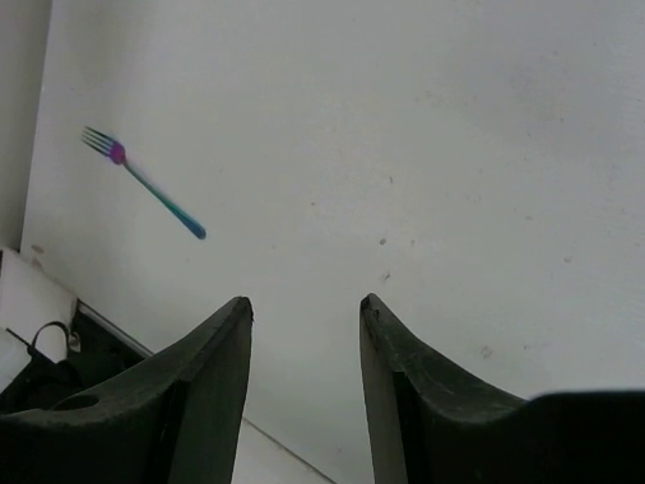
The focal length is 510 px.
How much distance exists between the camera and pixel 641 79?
0.919ft

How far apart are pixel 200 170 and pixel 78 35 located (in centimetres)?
27.1

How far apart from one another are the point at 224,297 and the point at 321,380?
125 mm

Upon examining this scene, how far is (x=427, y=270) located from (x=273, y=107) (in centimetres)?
19.1

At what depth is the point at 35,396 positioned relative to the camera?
1.500 feet

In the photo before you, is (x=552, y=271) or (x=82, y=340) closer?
(x=552, y=271)

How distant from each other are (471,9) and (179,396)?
1.092 feet

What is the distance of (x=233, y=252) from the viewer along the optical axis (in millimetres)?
467

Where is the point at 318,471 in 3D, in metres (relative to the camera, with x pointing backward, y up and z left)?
(-0.426, -0.195, 0.004)

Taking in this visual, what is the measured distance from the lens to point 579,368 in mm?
308

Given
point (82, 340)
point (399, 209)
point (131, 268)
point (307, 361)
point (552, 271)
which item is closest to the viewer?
point (552, 271)

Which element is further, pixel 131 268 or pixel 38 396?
pixel 131 268

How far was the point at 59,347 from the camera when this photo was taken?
2.098ft

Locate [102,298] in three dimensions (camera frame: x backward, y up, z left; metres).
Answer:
(-0.592, -0.067, 0.259)

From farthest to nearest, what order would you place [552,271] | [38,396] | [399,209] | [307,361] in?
[38,396] > [307,361] > [399,209] > [552,271]

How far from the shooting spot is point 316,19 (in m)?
0.400

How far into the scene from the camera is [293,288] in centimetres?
43.0

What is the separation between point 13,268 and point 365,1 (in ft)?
2.011

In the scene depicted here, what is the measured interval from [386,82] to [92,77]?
1.272 feet

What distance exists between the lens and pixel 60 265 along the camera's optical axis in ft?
2.105

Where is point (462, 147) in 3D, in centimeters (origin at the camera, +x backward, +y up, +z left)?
(-34.0, 6.4, -9.4)

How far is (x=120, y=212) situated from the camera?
56.3 cm

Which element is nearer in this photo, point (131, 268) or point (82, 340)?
point (131, 268)
